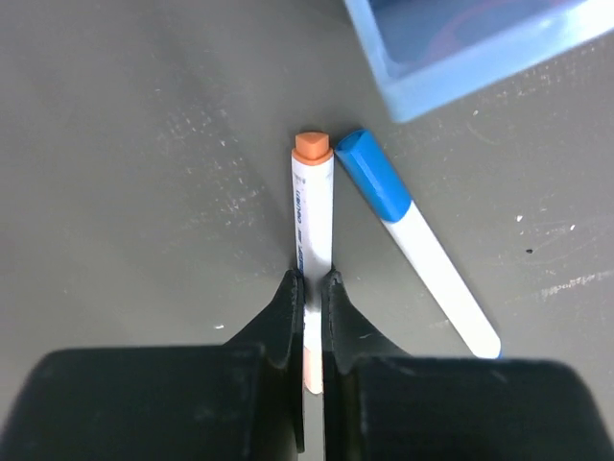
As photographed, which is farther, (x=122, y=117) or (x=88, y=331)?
(x=88, y=331)

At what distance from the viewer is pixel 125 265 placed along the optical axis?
14.9cm

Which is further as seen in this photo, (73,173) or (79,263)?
(79,263)

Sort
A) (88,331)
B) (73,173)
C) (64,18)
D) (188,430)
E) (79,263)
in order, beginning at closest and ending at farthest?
(188,430), (64,18), (73,173), (79,263), (88,331)

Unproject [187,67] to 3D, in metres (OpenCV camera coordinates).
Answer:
(-0.036, -0.047, 0.108)

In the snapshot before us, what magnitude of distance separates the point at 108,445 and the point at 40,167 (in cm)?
12.9

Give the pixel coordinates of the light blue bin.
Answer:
(460, 67)

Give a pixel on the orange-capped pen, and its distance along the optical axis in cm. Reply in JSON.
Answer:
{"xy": [312, 202], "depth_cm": 11.9}

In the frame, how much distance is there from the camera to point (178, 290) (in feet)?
0.512

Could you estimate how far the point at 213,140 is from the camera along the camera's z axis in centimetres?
12.0

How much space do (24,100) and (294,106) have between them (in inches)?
3.25

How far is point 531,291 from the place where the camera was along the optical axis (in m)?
0.155

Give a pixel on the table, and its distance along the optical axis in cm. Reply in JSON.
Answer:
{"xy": [125, 173], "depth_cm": 12.7}

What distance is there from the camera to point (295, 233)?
0.458 feet

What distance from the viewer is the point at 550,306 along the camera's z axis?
0.159m

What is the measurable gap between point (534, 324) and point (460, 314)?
4.1 centimetres

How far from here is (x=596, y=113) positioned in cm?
11.4

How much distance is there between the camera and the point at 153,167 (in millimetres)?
126

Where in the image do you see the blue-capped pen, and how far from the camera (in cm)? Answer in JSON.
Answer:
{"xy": [413, 245], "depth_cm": 13.5}

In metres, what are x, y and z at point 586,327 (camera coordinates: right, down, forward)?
(0.124, 0.044, 0.167)

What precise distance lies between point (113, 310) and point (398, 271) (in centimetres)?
12.4
